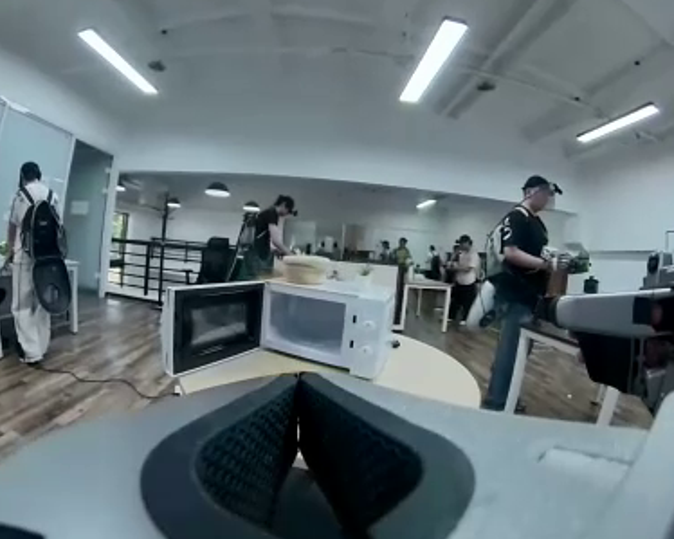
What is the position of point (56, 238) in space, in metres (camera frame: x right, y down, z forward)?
(-2.189, -0.177, 1.490)

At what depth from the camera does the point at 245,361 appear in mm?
853

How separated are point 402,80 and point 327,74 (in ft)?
3.680

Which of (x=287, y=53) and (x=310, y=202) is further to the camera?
(x=310, y=202)

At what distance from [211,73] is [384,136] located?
2.893m

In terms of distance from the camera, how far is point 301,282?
3.064 feet

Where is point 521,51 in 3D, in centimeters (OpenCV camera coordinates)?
(214.2, -229.8, 221.0)

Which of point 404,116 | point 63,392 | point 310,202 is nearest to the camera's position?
point 63,392

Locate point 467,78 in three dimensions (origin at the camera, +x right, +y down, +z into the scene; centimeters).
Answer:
(181.5, -245.3, 298.4)

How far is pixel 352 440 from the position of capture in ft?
0.269

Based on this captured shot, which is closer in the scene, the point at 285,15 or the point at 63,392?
the point at 63,392

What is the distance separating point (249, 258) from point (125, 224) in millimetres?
3421

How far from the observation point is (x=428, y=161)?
3.859 metres

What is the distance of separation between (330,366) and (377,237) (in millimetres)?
4000

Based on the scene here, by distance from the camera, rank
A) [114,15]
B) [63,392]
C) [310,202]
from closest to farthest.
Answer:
1. [63,392]
2. [114,15]
3. [310,202]

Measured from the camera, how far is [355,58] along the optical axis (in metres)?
3.043

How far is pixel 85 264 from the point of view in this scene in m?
3.400

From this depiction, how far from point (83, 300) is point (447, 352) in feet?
17.490

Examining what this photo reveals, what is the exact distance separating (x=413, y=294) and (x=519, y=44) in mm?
4292

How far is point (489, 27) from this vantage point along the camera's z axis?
217.3 centimetres

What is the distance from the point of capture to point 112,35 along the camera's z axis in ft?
6.593

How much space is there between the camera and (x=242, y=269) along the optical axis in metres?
2.934

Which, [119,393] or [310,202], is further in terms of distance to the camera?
[310,202]
